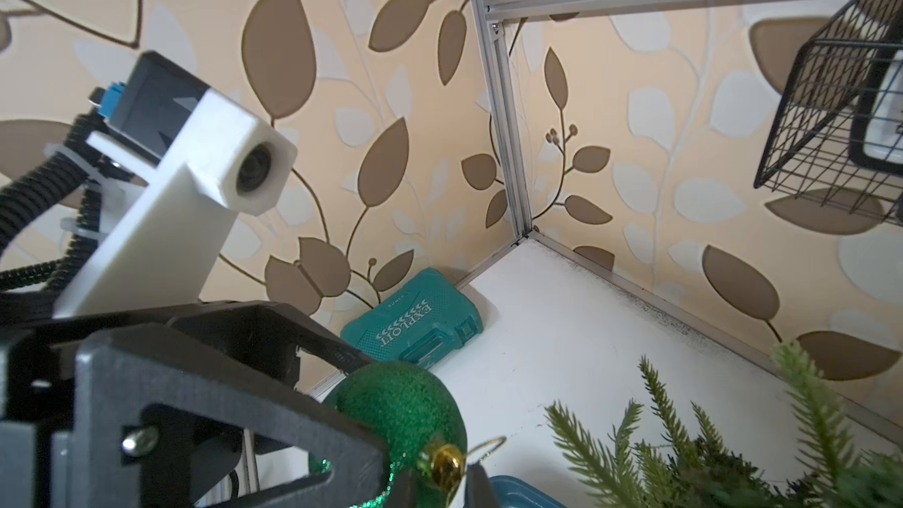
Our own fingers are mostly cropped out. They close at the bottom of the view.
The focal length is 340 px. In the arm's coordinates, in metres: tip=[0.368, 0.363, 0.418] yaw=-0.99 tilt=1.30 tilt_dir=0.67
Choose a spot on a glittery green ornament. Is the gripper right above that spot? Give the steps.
Glittery green ornament: at (400, 412)
Going straight down, the gripper lands at: (442, 498)
Error right in the picture ≈ -0.009 m
Error up in the picture ≈ 0.020 m
Picture right, in the arm's axes = (cos(yaw), sin(yaw)) = (cos(-0.99), sin(-0.99)) = (0.549, -0.836)
Picture up, in the arm's axes = (-sin(yaw), cos(yaw)) = (0.836, 0.549)
Move = error right × picture right + error up × picture up = -0.009 × (0.549, -0.836) + 0.020 × (0.836, 0.549) = (0.012, 0.019) m
New position = tip + move = (0.368, 0.363) + (0.012, 0.019) = (0.380, 0.382) m
Length of the move = √(0.012² + 0.019²) = 0.022 m
Lined up (within 0.02 m)? 0.022 ≥ 0.02, so no
